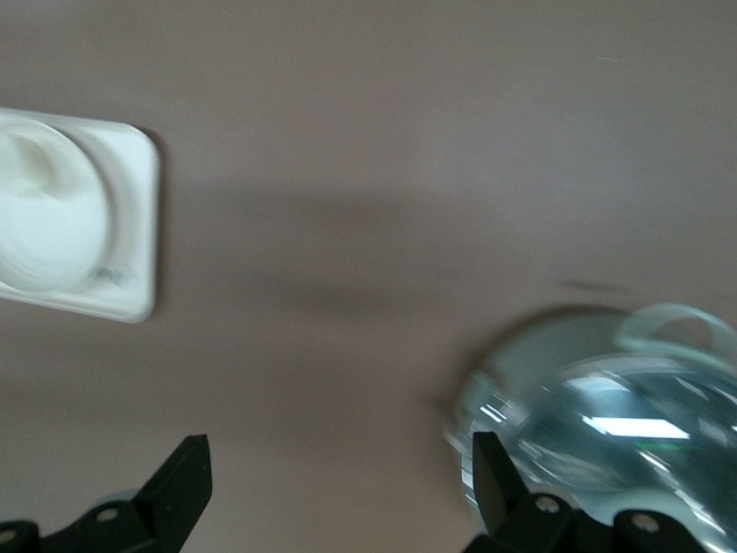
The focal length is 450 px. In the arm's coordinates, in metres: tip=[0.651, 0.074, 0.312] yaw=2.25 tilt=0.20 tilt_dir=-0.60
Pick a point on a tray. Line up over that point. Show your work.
Tray: pixel (134, 232)
Where the gripper would land: (414, 284)
Offset right in the image ≈ -0.319 m
Offset up in the image ≈ 0.056 m
Image right, in the arm's axes = (cos(yaw), sin(yaw)) = (cos(2.25), sin(2.25)) = (-0.628, 0.778)
Image up, in the arm's axes = (-sin(yaw), cos(yaw)) = (-0.778, -0.628)
Move = offset right × image right + offset up × image up = -0.319 × (-0.628, 0.778) + 0.056 × (-0.778, -0.628) = (0.157, -0.283) m
Target = tip + move = (0.651, 0.074) + (0.157, -0.283) = (0.808, -0.209) m
Length of the move = √(0.157² + (-0.283)²) = 0.324 m
Lined up before moving (within 0.02 m)? 0.324 ≥ 0.02, so no
